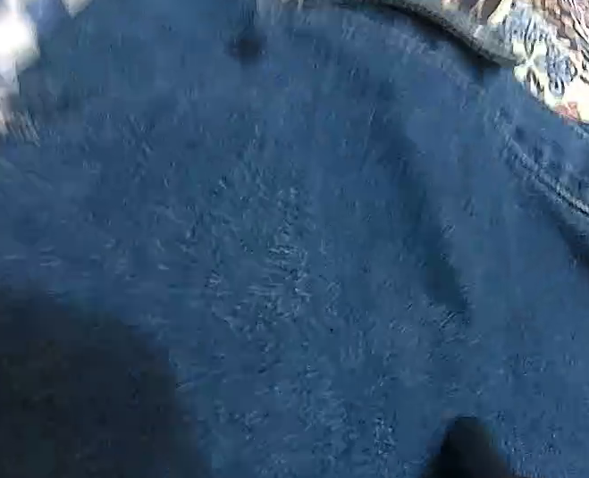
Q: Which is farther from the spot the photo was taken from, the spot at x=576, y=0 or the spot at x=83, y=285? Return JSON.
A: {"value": "spot at x=576, y=0"}
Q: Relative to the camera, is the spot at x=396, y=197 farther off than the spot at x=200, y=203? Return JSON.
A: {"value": true}
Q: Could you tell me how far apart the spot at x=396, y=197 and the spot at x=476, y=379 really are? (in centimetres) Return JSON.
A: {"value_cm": 4.4}
